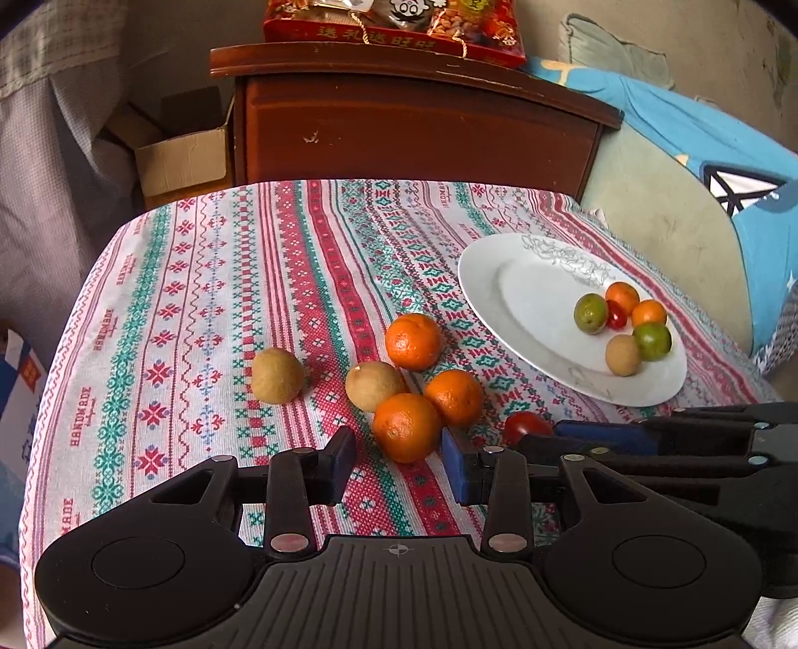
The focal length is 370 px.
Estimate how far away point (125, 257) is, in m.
0.248
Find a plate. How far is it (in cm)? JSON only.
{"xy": [522, 285], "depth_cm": 28.6}
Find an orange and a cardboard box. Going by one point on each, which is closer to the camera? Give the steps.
Orange: pixel (405, 427), depth: about 15.7 cm
Cardboard box: pixel (189, 163), depth: about 37.3 cm
Depths: 15.7 < 37.3
Answer: orange
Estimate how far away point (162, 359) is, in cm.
18.6
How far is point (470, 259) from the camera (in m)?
0.283
